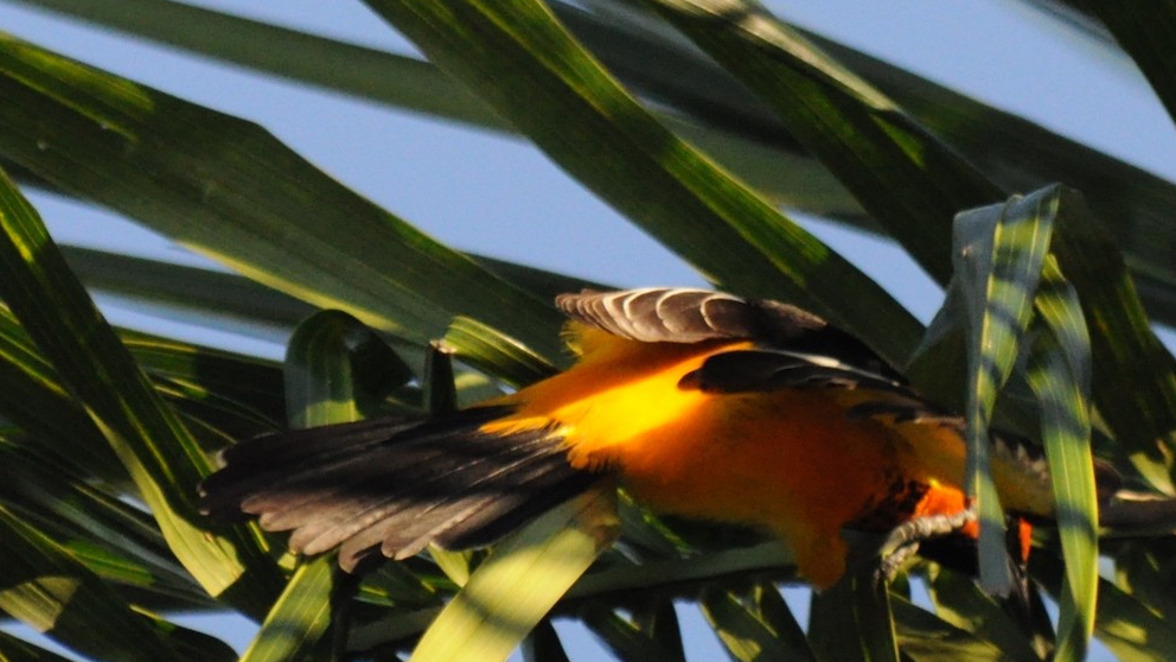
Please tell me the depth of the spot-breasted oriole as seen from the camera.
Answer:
26.2 in
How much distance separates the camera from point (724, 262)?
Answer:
24.2 in
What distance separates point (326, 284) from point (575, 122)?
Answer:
2.7 in
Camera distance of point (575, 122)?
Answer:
23.7 in
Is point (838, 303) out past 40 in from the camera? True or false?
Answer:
false
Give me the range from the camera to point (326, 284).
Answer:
24.3 in
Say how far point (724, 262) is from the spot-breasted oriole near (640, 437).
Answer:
2.7 in
